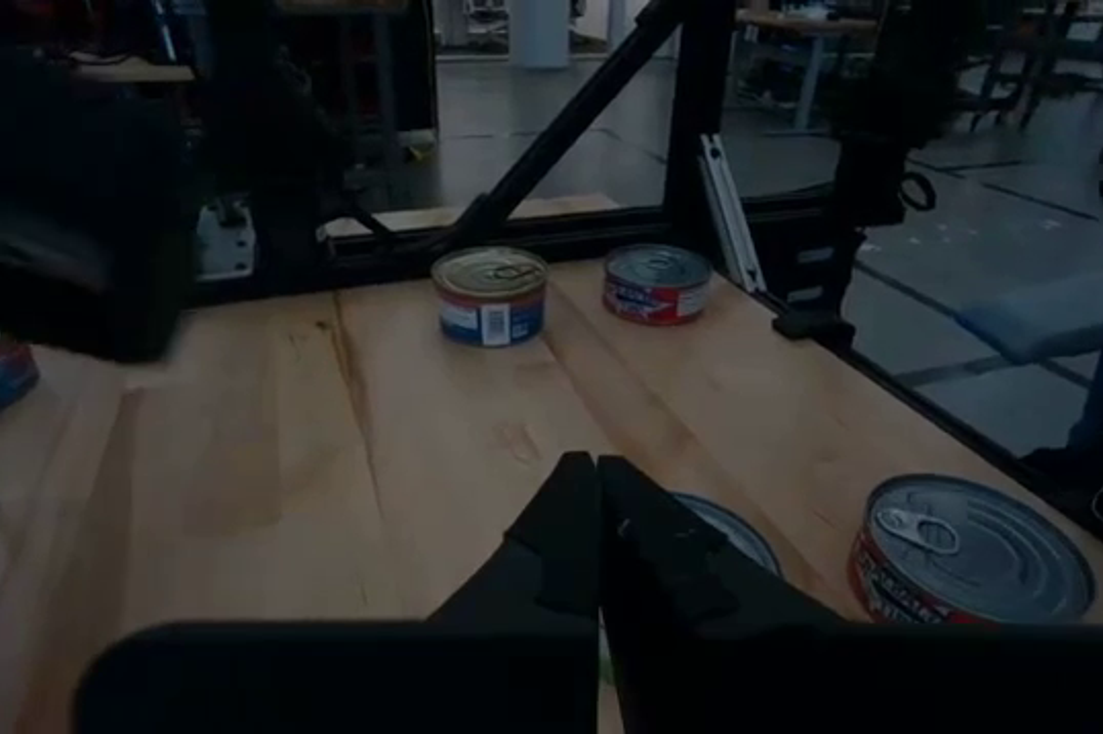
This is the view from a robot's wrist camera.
- From this vantage point, how far off is the silver lid seen at (966,542)? (in cm) Just the number.
= 28.5
- Tell me if the blue-and-red labelled tin seen at (488,279) would slide into a 6cm opening without touching the sides. Return a boolean.
= false
- What width must the gripper clear to close on the red-labelled tin seen at (657,275)? (in cm) Just the number.
= 7.8
